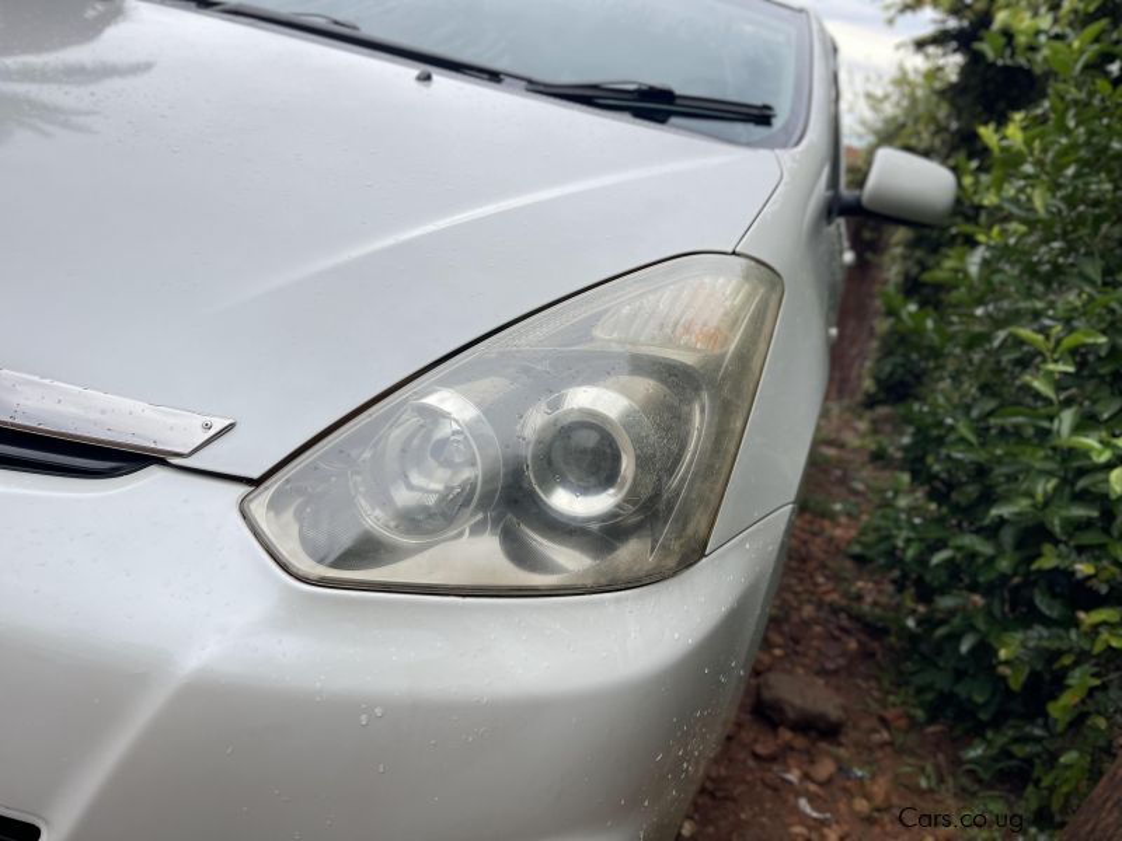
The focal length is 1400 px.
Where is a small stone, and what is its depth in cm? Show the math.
Location: (801, 702)
Edge pixels: (760, 687), (845, 719)
Apparent size = √((845 − 760)² + (719 − 687)²) = 91 px
True size ≈ 17.3 cm
Distance = focal length × true size / apparent size = 1400 × 17.3 / 91 = 266.2 cm
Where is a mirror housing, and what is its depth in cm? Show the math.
Location: (902, 189)
Edge pixels: (839, 196), (957, 187)
Apparent size = √((957 − 839)² + (196 − 187)²) = 118 px
True size ≈ 22.2 cm
Distance = focal length × true size / apparent size = 1400 × 22.2 / 118 = 263.4 cm
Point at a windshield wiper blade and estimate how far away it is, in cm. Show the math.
Location: (655, 100)
Edge pixels: (526, 86), (773, 117)
Apparent size = √((773 − 526)² + (117 − 86)²) = 249 px
True size ≈ 42.4 cm
Distance = focal length × true size / apparent size = 1400 × 42.4 / 249 = 238.4 cm
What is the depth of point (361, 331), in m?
1.786
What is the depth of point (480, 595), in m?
1.701
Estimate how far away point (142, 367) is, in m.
1.737
